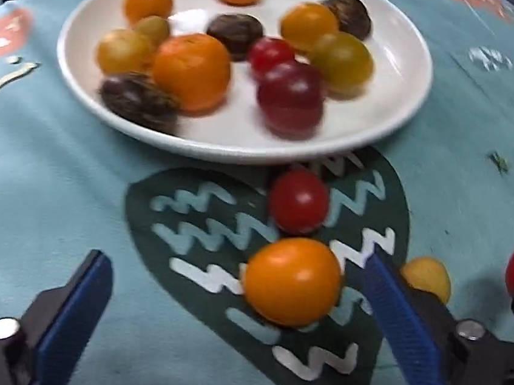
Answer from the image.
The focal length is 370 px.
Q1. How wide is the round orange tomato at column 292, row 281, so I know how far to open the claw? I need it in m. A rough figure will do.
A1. 0.04 metres or so.

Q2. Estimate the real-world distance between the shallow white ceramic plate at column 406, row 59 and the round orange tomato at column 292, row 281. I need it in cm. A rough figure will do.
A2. roughly 19 centimetres

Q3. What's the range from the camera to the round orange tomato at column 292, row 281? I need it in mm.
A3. 130 millimetres, roughly.

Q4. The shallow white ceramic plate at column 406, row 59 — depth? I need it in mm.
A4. 242 millimetres, roughly.

